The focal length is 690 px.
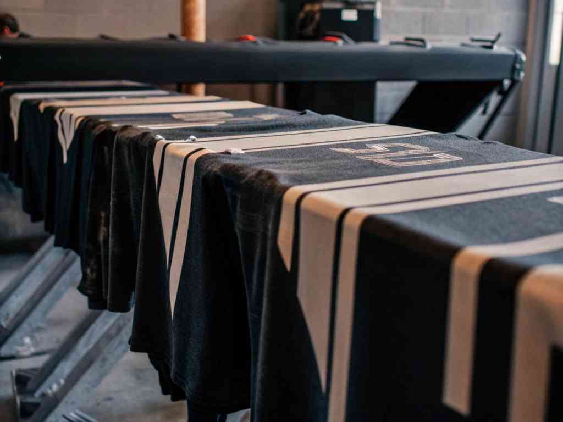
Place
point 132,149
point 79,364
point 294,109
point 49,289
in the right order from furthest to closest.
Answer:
point 294,109 → point 49,289 → point 79,364 → point 132,149

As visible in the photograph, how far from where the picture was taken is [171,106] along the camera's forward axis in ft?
5.14

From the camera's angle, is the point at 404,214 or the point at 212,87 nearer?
the point at 404,214

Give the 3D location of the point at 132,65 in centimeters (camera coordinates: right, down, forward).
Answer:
(-51, -50, 236)

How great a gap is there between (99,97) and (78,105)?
0.26 m

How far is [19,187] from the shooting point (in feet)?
5.82

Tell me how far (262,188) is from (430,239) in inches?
8.9

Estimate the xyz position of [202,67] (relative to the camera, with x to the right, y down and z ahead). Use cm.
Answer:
(-28, -51, 249)

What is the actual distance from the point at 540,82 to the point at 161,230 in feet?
14.7

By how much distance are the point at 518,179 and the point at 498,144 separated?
0.72 ft

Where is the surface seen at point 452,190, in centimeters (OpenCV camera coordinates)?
(16, -2, 64)

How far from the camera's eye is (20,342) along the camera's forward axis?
220cm

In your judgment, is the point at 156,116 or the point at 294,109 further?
the point at 294,109

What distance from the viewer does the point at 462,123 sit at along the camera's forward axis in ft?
10.9

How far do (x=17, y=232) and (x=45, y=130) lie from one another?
201 cm

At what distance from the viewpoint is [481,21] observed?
461 cm

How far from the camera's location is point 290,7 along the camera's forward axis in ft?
12.7

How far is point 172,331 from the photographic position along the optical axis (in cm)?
84

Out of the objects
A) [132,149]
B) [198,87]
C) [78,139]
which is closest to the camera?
[132,149]

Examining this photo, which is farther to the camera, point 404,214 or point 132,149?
point 132,149

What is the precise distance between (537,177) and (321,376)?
1.03 feet

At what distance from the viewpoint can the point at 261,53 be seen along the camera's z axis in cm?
258

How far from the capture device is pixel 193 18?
2619mm
